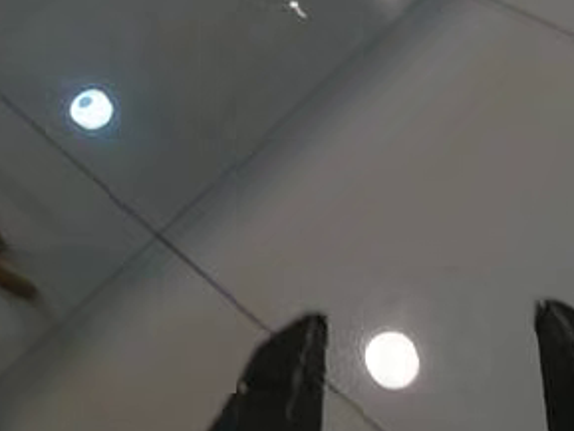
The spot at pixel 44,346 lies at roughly 40.2 inches from the camera.
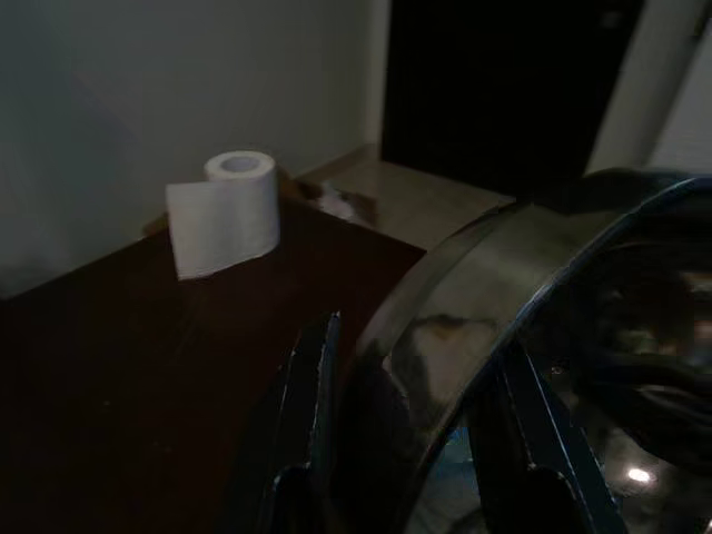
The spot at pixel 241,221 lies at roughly 17.1 inches from the camera.
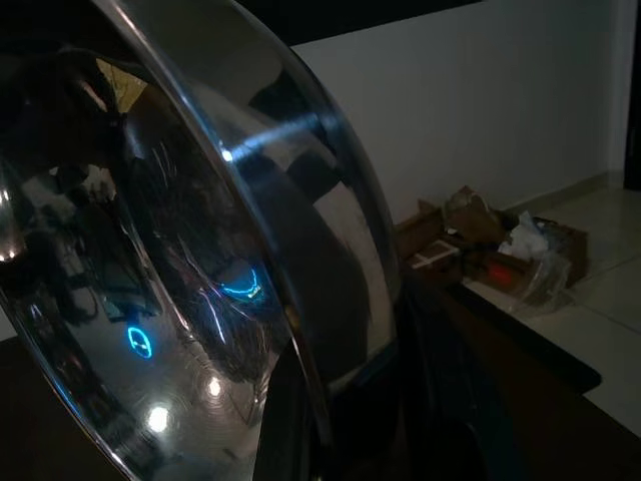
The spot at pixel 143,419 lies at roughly 6.8 inches from the camera.
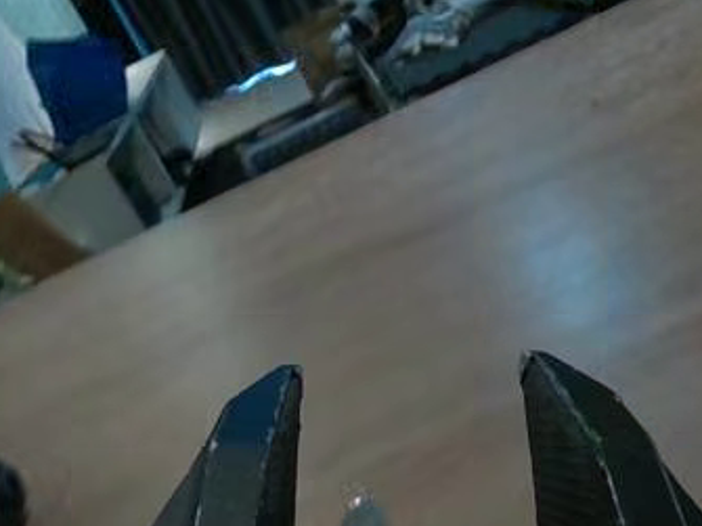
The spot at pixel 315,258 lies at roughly 17.7 inches from the camera.
